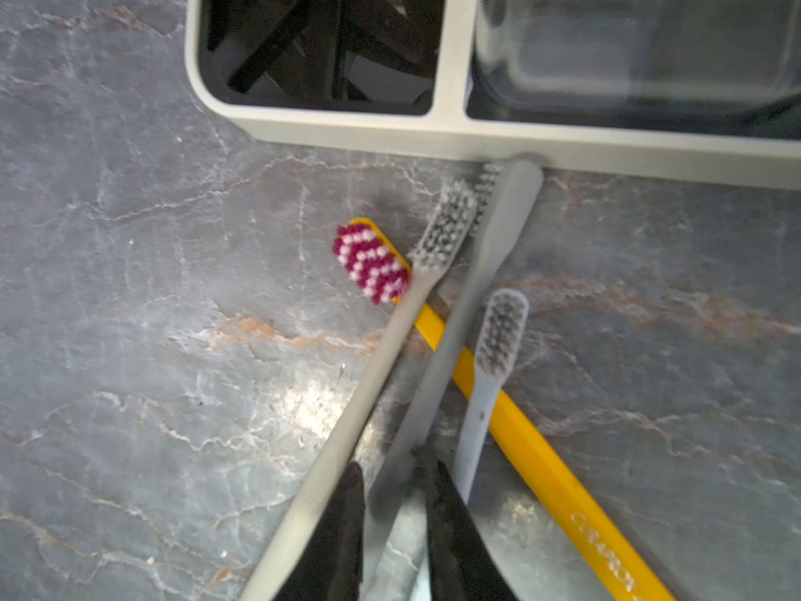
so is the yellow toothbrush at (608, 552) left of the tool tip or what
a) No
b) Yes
a
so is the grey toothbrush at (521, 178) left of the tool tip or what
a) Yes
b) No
b
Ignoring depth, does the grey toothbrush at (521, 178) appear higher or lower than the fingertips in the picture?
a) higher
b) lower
a
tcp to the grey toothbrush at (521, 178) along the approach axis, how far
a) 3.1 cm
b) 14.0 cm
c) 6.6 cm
a
